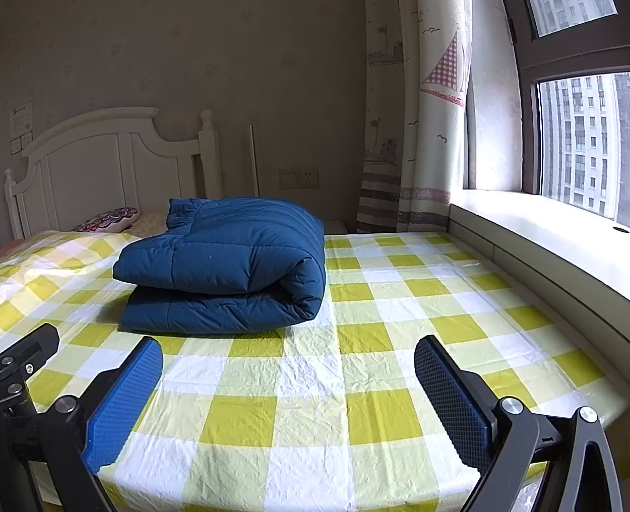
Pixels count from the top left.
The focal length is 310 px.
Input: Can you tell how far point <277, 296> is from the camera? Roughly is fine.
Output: Approx. 0.35 m.
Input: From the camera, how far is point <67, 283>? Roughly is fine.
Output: Approx. 0.49 m.
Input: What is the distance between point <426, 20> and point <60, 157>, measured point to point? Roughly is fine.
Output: Approx. 1.82 m.
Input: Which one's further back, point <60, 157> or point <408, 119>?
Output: Point <60, 157>.
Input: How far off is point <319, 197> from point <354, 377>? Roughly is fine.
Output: Approx. 1.16 m.
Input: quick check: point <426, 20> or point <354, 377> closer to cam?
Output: Point <354, 377>.
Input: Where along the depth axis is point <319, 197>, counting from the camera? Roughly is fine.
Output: Approx. 1.39 m.
